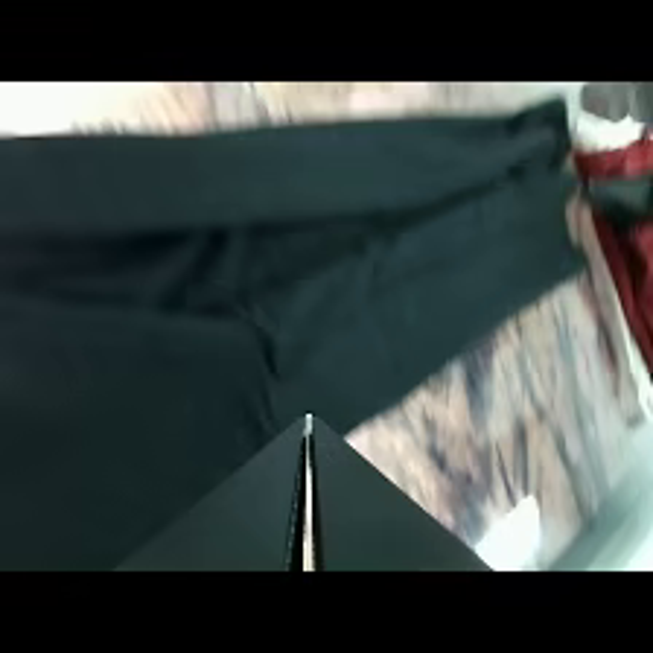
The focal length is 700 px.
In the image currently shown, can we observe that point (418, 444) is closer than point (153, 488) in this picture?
No

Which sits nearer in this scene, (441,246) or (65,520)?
(65,520)

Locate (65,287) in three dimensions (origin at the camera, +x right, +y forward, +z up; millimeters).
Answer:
(-114, 334, 24)

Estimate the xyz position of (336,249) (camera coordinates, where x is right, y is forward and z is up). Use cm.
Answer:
(2.2, 46.8, 5.9)

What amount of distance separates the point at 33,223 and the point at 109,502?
0.138 meters

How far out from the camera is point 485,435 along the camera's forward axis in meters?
0.591

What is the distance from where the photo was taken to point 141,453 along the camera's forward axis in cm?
35.2

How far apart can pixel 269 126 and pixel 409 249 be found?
147 millimetres

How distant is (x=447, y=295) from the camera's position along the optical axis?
55.5 centimetres

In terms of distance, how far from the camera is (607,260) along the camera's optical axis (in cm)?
78.3

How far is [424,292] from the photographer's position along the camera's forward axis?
532 mm

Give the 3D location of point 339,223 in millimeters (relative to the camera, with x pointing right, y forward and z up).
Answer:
(24, 473, 77)

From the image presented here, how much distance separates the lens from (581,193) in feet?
2.488

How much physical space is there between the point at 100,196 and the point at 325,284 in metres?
0.159

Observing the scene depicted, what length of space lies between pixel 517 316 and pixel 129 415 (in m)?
0.409

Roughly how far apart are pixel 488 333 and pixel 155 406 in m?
0.334

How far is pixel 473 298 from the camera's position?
58.1cm

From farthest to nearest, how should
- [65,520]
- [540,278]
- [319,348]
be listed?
[540,278] → [319,348] → [65,520]

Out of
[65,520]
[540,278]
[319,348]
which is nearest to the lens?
[65,520]

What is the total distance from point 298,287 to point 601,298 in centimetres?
47.2

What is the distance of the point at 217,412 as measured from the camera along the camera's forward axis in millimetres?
385

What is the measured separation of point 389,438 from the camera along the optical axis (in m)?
0.499

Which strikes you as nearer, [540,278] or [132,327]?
[132,327]
